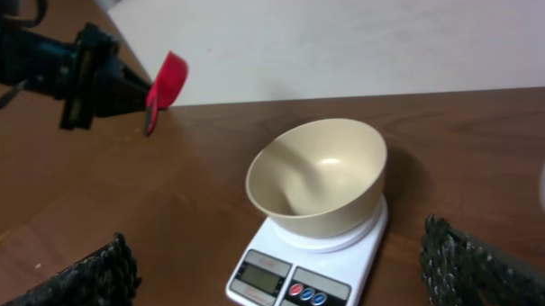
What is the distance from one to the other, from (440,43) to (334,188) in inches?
12.22

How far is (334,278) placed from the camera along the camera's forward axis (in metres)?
0.310

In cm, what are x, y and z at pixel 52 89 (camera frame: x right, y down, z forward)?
(-21.0, -6.1, 27.3)

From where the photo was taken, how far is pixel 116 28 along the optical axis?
0.913 metres

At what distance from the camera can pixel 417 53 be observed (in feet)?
1.650

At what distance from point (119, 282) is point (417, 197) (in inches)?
14.40

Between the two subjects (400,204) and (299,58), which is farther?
(299,58)

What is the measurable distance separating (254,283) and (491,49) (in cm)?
48.5

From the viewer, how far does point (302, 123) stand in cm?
61.9

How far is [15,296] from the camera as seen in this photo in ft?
1.716

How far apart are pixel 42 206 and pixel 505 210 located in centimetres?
101.2

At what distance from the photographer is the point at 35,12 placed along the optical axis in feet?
2.481

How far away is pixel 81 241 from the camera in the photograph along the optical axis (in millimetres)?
584

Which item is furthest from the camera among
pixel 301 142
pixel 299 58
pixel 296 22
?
pixel 299 58

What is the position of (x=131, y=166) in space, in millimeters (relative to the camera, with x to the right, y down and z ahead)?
(-379, 37, 775)

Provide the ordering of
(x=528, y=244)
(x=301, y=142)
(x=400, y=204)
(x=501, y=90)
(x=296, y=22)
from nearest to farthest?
(x=528, y=244), (x=400, y=204), (x=301, y=142), (x=501, y=90), (x=296, y=22)

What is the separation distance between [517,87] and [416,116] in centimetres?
15.2

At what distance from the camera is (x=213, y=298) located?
371mm

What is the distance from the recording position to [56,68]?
0.879 feet

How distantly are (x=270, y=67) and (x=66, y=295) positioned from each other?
66.3 cm

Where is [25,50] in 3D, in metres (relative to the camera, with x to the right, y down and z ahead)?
(-0.221, -0.091, 0.255)

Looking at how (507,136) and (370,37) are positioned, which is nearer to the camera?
(507,136)
